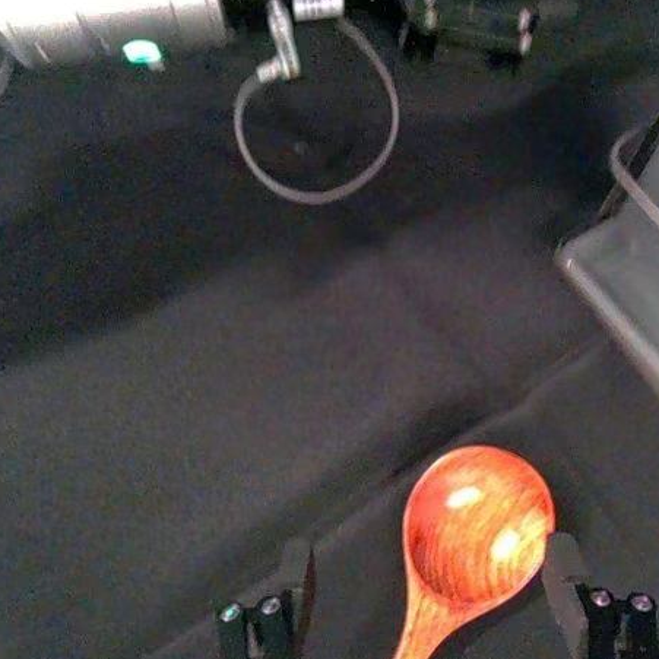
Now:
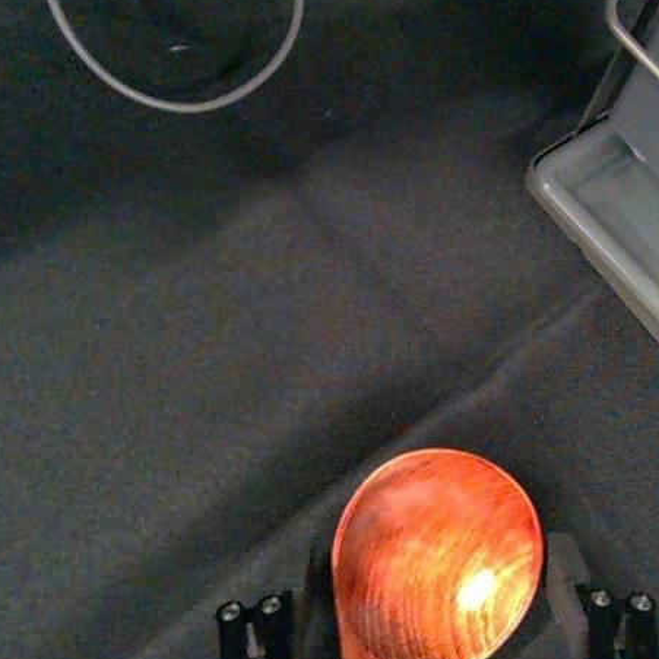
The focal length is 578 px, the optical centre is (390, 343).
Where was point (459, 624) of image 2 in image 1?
[492, 573]
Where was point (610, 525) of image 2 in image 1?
[607, 514]
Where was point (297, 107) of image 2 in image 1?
[385, 193]
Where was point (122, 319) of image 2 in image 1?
[256, 344]
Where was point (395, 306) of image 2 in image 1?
[453, 345]
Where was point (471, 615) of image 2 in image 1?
[500, 568]
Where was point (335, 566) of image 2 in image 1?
[405, 527]
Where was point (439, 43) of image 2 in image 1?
[493, 147]
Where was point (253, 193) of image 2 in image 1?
[352, 257]
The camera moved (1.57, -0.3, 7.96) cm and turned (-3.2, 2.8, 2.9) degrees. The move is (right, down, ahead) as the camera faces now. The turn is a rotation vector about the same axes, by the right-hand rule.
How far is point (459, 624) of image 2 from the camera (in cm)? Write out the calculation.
Match in image 1: (492, 573)
Lens distortion: small
Without the rotation = (492, 573) rotated by (3.2, -2.8, -2.9) degrees = (472, 530)
Disparity in y = 530 - 624 = -94 px
Pixels from centre = 530 - 343 = 187 px
Depth = (focal length * move down - pixels from centre * move ahead) / disparity = (578 * (-0.3) - 187 * 7.96) / (-94) = (-173.4 - 1488.52) / (-94) = -1661.92 / (-94) = 17.7 cm
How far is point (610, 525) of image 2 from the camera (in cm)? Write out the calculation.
Match in image 1: (607, 514)
Lens distortion: small
Without the rotation = (607, 514) rotated by (3.2, -2.8, -2.9) degrees = (580, 467)
Disparity in y = 467 - 525 = -58 px
Pixels from centre = 467 - 343 = 124 px
Depth = (focal length * move down - pixels from centre * move ahead) / disparity = (578 * (-0.3) - 124 * 7.96) / (-58) = (-173.4 - 987.04) / (-58) = -1160.44 / (-58) = 20.0 cm
